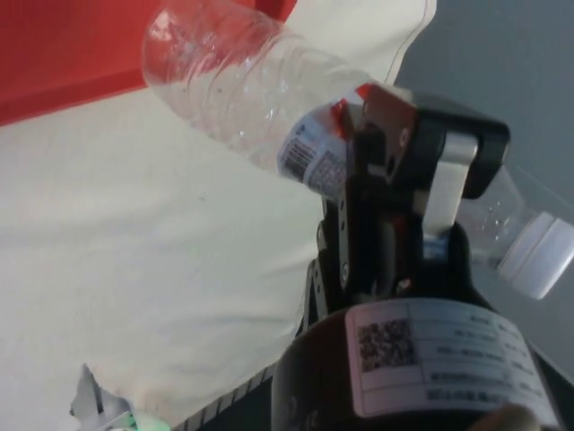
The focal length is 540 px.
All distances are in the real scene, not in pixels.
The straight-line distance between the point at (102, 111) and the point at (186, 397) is 0.666 m.
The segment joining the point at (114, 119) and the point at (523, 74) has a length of 0.935 m.
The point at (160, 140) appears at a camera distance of 0.491 m.
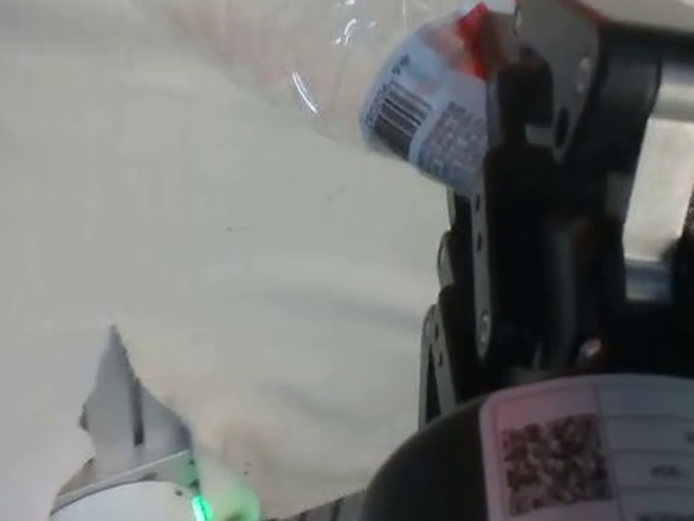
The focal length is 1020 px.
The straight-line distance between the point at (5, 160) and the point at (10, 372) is 0.184 m.
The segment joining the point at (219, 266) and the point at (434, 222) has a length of 0.167 m.
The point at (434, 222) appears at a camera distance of 0.742 m.
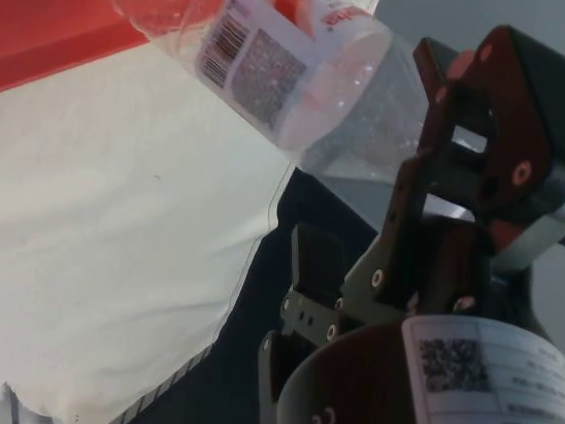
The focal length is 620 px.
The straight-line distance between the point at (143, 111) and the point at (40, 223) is 0.112 m.
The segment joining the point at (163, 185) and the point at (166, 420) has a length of 0.723 m.
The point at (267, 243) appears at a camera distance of 1.181 m.
